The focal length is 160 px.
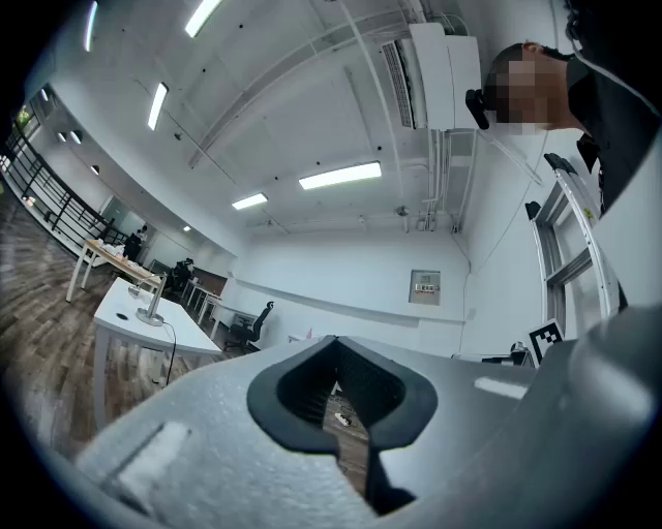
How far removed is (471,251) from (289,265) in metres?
3.581

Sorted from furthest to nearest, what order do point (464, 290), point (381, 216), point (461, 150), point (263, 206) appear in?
point (263, 206)
point (381, 216)
point (464, 290)
point (461, 150)

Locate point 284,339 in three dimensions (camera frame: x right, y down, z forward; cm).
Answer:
(-95.2, 158.7, 282.2)

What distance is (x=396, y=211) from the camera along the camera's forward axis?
2200 mm

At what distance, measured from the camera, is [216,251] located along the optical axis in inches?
201.65

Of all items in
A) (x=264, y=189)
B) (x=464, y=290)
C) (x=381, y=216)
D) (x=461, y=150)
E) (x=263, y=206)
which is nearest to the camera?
(x=461, y=150)

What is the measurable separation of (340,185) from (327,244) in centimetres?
127.9

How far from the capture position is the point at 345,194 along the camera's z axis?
9.156 ft

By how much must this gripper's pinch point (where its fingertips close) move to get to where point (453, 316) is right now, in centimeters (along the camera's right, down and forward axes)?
(171.2, 76.1, 171.2)

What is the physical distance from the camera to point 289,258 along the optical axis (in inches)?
145.44

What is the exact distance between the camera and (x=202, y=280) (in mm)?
4933

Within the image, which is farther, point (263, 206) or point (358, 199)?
point (263, 206)

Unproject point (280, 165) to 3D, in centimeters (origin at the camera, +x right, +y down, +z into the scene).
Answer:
(-98.7, -179.0, 261.1)

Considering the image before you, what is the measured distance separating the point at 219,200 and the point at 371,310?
4.878 meters

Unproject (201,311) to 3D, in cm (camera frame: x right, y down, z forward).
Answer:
(-391.9, 154.5, 369.3)

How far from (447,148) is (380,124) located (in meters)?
0.903

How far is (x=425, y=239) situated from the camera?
2.508m

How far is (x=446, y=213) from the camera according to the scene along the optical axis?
212.1cm

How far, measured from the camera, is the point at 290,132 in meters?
2.005

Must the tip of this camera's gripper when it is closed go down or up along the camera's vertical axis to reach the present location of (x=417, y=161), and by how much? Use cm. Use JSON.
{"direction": "up", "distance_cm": 137.6}

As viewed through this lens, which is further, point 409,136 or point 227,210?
point 227,210

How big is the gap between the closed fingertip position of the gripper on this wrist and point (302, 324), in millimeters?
3017

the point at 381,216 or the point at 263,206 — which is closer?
the point at 381,216

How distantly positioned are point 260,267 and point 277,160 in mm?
2731

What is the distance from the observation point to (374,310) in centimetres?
235.5

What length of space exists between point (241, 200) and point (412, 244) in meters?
3.500

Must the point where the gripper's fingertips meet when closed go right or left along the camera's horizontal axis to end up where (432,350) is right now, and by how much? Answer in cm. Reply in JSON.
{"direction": "right", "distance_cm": 138.8}
